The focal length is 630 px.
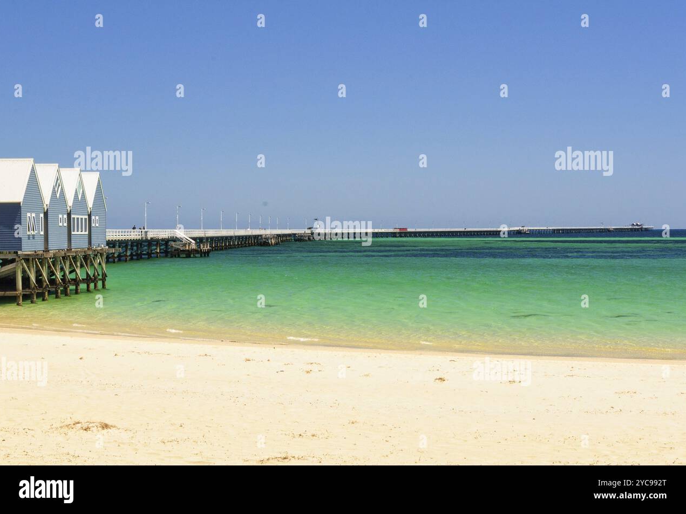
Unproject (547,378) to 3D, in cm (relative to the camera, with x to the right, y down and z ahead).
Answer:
(458, 272, 1401)

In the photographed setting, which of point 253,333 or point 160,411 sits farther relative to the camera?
point 253,333

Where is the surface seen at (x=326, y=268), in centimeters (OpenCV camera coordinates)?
(-188, 133, 7006)

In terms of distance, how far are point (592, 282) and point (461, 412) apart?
42.5m

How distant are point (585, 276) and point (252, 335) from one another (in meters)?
41.6

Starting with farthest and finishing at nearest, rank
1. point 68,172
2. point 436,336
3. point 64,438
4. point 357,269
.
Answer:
point 357,269 → point 68,172 → point 436,336 → point 64,438

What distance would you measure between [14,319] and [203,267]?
42661 millimetres

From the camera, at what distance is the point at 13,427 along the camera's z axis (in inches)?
361

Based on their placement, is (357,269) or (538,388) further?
(357,269)

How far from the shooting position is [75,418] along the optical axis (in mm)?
9826

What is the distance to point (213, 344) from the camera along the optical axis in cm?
1947

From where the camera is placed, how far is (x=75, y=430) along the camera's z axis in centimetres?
912

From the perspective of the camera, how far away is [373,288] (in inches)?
1737

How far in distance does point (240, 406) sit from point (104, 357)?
264 inches

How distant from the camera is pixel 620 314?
96.5ft

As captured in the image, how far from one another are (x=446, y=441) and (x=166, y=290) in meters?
34.6

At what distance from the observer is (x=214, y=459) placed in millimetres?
7878

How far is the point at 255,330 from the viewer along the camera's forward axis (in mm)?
24436

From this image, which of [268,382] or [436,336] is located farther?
[436,336]

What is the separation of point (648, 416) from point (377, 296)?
27849mm

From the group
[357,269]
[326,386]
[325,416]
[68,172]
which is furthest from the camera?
[357,269]

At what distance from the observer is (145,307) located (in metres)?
31.6

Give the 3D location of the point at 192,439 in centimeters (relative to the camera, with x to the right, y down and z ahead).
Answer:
(-213, 258, 883)
